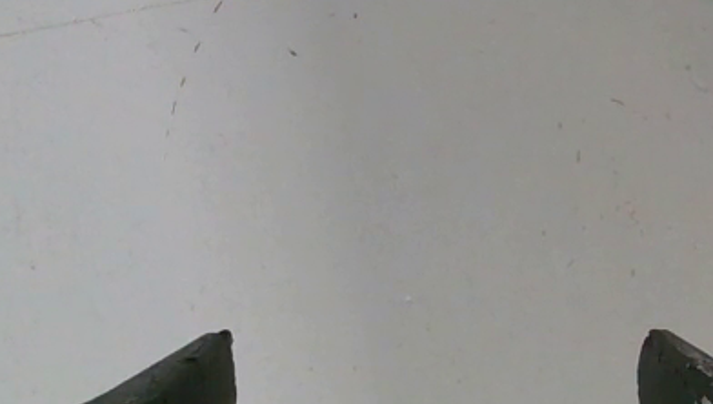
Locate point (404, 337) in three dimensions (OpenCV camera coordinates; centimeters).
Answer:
(2.1, 5.9, 33.5)

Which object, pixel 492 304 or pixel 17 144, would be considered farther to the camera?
pixel 492 304

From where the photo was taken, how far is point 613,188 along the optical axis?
14.73 inches

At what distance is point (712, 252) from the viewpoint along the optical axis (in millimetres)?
386

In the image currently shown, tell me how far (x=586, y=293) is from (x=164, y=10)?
0.22 metres

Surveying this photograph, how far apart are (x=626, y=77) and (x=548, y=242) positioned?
0.315 ft

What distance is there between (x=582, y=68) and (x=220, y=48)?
172mm

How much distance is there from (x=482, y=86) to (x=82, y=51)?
6.63 inches

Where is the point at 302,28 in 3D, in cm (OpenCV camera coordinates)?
(-2.1, -7.3, 34.0)

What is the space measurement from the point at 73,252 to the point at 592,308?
0.23m

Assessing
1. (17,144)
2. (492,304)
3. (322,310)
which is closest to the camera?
(17,144)

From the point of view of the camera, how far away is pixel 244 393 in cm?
31.4

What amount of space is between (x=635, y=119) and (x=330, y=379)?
198 millimetres

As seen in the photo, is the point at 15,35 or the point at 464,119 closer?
the point at 15,35

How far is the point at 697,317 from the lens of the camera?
14.93 inches

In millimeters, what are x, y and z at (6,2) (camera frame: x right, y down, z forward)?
(-128, -73, 309)

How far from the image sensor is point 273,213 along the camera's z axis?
32.7 centimetres

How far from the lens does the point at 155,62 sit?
1.053 ft

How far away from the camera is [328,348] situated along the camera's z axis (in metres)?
0.33

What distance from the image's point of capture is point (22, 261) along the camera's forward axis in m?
0.30

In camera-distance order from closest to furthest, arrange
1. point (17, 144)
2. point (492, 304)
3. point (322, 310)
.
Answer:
point (17, 144)
point (322, 310)
point (492, 304)

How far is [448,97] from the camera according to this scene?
355mm
